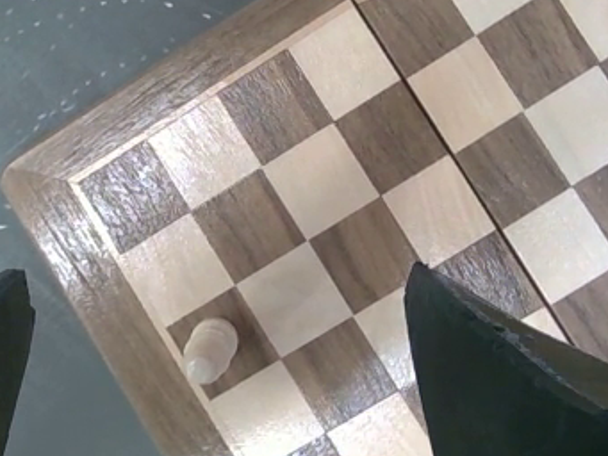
<question>Holding the gripper in place, would the board near 523,98 need a rightward shift to come in line with it? (Y/N)</question>
<answer>N.</answer>
<question>Direction check: does moving the placed pawn to the board near 523,98 mean going left or right in the image?</question>
<answer>right</answer>
<question>As seen in the frame, should the board near 523,98 be carried up or down to reach the placed pawn?</question>
<answer>down</answer>
<question>If we drive the gripper forward 0.18 meters, do the fingertips go past the point where they'd be even with the board near 523,98? (Y/N)</question>
<answer>Y.</answer>
